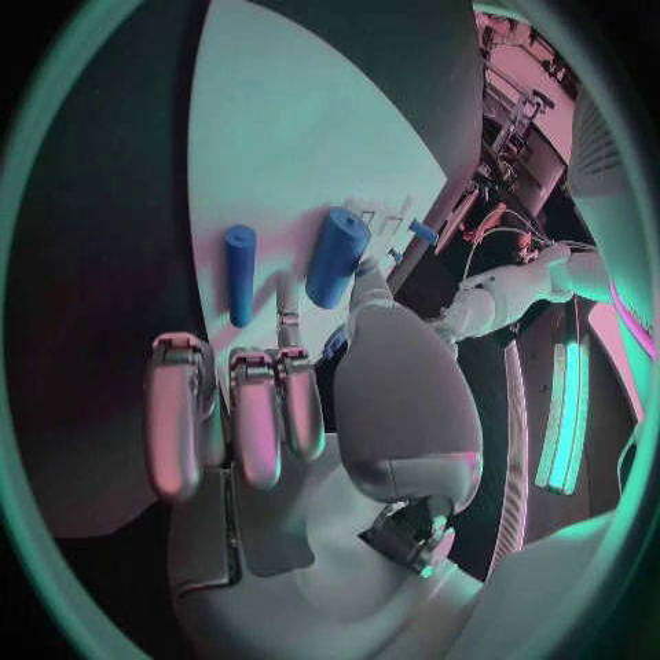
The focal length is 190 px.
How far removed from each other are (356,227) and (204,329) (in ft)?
0.384

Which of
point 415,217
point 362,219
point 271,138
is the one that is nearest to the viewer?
point 271,138

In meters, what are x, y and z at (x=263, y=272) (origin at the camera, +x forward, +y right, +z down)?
(0.115, -0.040, -0.030)

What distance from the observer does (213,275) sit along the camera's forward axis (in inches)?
3.40

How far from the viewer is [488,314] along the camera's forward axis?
12.41 inches

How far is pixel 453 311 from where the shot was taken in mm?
362

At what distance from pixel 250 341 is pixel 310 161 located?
122 millimetres

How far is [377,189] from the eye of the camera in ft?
0.460

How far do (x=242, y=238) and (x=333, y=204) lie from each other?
0.237ft

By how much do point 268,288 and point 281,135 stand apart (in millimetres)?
83

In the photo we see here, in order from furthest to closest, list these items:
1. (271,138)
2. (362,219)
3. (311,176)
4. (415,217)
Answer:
(415,217) → (362,219) → (311,176) → (271,138)

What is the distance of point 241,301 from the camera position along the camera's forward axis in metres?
0.092

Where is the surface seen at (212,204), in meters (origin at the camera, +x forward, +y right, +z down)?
(0.063, -0.047, -0.042)

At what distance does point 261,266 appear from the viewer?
11.0 cm

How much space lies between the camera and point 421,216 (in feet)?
0.923

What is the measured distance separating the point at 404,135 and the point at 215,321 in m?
0.185

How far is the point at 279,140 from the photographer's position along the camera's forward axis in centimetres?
6.5

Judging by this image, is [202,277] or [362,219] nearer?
[202,277]

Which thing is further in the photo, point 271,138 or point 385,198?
point 385,198

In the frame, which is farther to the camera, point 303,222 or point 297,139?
point 303,222

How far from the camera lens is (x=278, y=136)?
0.205 ft

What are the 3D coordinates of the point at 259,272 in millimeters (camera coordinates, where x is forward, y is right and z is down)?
(112, -42, -29)

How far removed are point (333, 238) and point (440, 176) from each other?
0.258 meters
